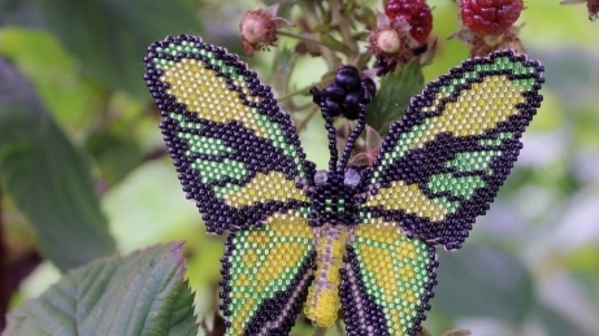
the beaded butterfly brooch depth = 366 millimetres.
